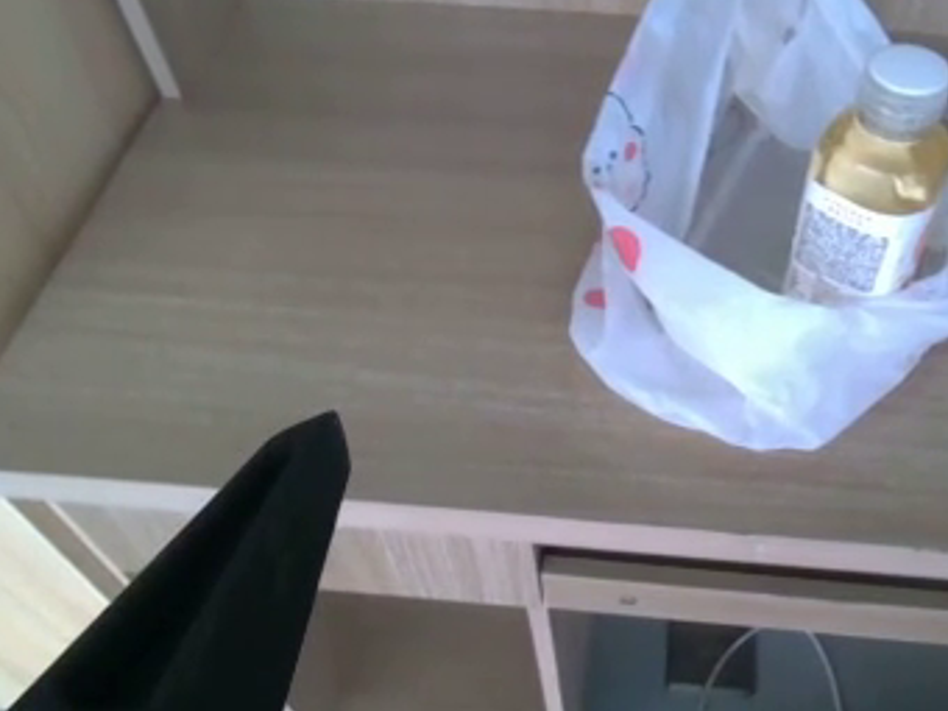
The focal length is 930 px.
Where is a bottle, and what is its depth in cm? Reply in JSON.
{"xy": [882, 157], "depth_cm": 41.8}
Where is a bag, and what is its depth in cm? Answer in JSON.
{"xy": [759, 366], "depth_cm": 45.3}
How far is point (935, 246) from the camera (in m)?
0.49
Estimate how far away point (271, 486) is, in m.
0.11
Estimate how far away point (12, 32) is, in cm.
53.1
